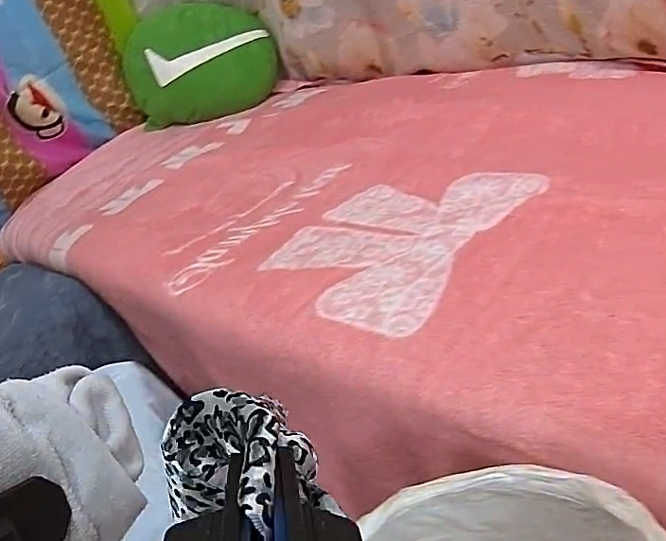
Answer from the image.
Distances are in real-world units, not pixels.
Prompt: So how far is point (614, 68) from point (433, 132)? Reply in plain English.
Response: The distance separating point (614, 68) and point (433, 132) is roughly 0.324 meters.

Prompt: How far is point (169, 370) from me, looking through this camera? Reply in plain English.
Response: The camera is separated from point (169, 370) by 0.766 meters.

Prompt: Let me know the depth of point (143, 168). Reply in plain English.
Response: The estimated depth of point (143, 168) from the camera is 1.052 meters.

